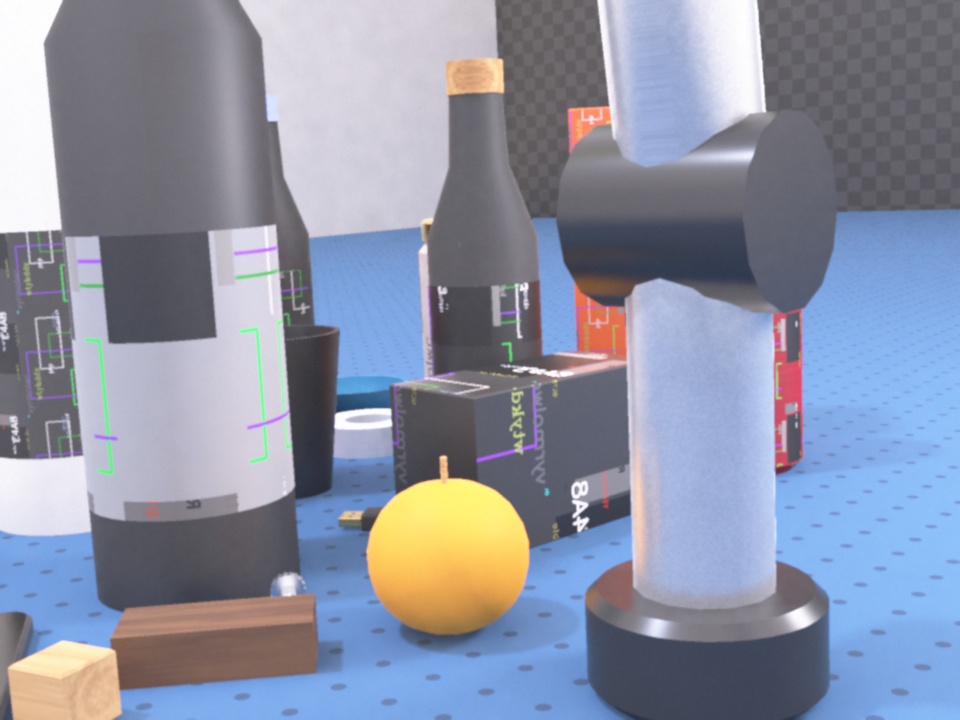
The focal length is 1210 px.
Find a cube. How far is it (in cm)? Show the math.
Pixel: (66, 684)
Opposite edges: (9, 680), (117, 680)
Apparent size = 117 - 9 = 108 px
Actual size ~ 3.3 cm
Depth = focal length * actual size / apparent size = 1210 * 3.3 / 108 = 37.0 cm
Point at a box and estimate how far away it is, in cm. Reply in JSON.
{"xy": [524, 437], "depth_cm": 55.1}
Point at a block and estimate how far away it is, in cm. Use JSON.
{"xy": [216, 641], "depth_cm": 42.4}
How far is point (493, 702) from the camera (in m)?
0.399
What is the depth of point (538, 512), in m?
0.561
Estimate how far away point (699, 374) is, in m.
0.366
